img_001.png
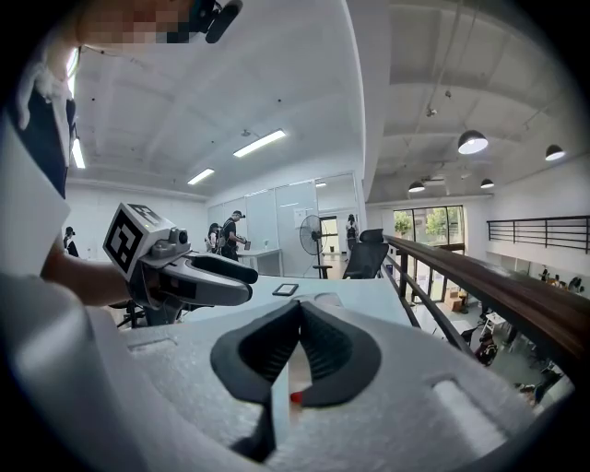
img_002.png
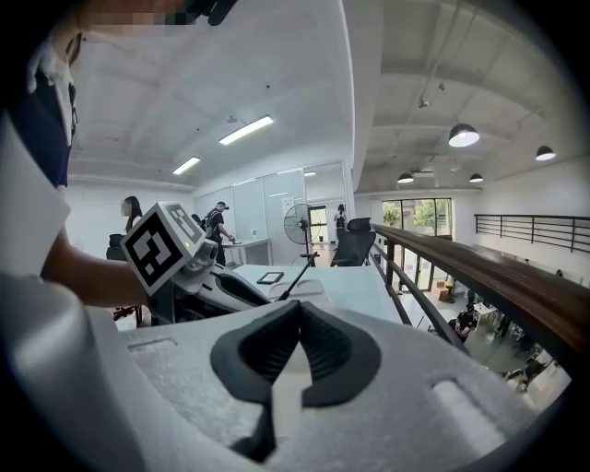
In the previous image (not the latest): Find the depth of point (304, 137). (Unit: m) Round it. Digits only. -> 3.0
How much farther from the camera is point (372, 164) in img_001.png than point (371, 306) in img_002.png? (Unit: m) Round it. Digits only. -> 1.6
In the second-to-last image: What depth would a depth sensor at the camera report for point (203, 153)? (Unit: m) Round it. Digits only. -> 3.1
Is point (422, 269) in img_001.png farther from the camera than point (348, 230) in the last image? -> Yep
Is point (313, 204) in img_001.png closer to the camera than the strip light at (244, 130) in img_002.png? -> Nope
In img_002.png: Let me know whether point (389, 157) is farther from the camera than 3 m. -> Yep
